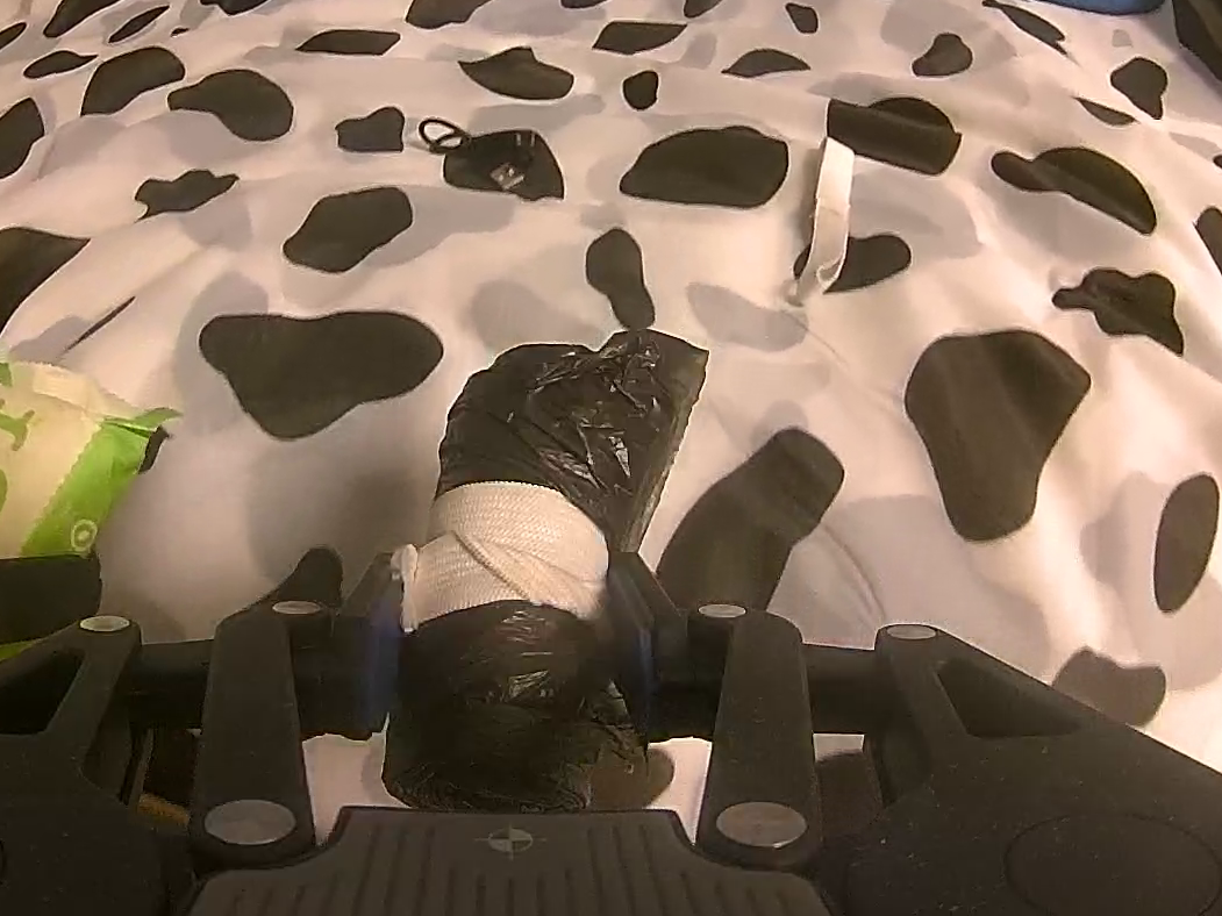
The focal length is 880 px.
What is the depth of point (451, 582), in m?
0.123
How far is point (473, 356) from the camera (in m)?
0.329
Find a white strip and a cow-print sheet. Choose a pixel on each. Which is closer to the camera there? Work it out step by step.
White strip: pixel (505, 542), depth: about 12.7 cm
Cow-print sheet: pixel (1112, 405), depth: about 26.0 cm
Compare the depths: 12.7 < 26.0
Closer to the camera: white strip
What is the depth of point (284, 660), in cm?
8.3
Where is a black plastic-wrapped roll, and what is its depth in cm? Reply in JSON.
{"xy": [511, 709], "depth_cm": 11.3}
